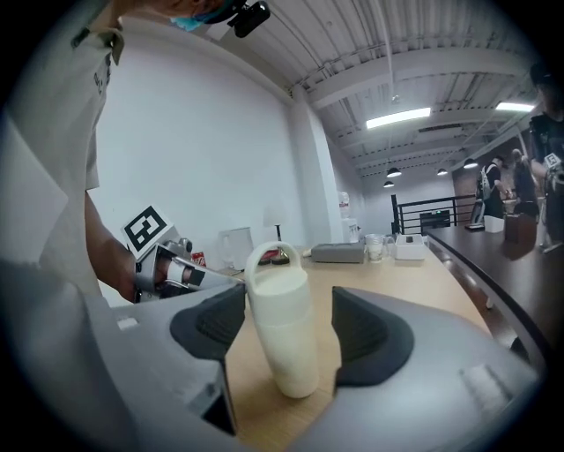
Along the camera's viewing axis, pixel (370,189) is 4.434 m out.
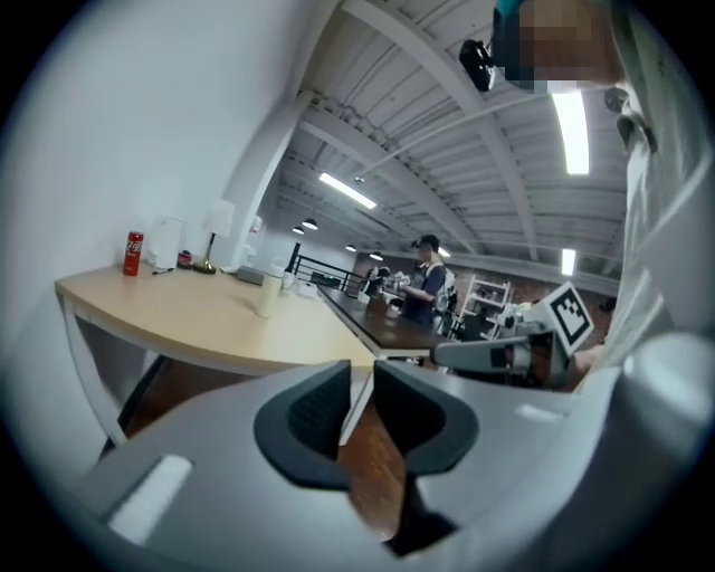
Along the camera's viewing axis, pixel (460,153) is 1.676 m out.
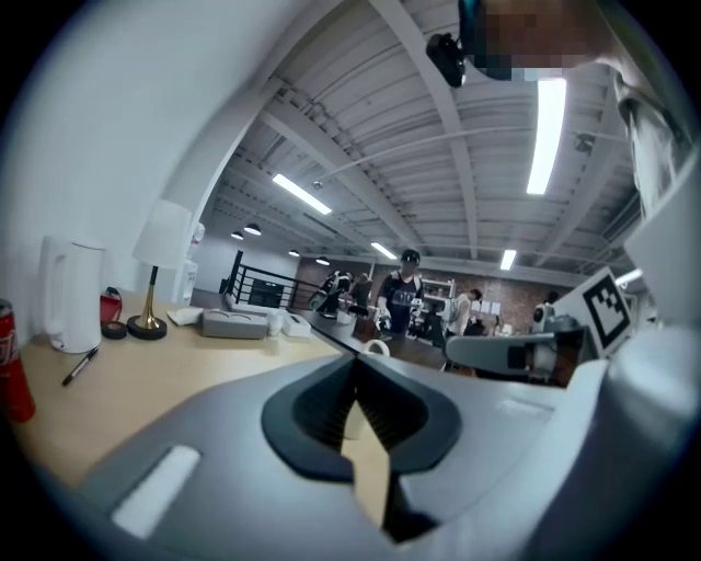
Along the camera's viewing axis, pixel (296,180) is 2.964 m out.
